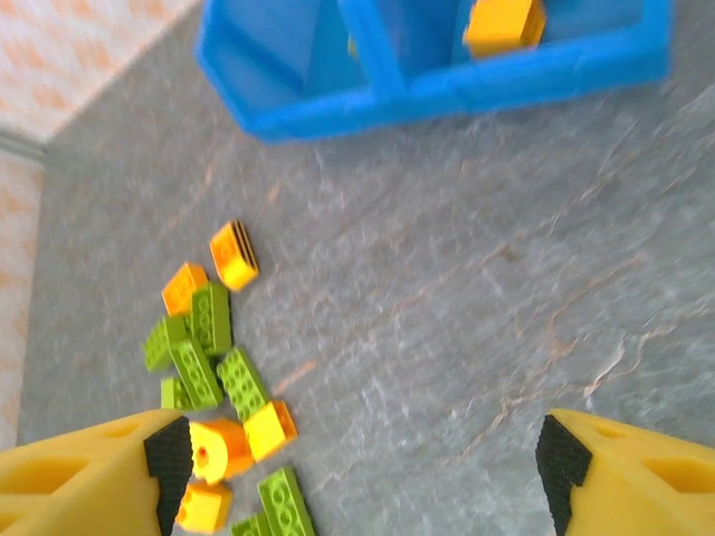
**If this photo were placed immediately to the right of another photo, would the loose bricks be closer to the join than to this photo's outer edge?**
yes

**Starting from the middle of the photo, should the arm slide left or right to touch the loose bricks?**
left

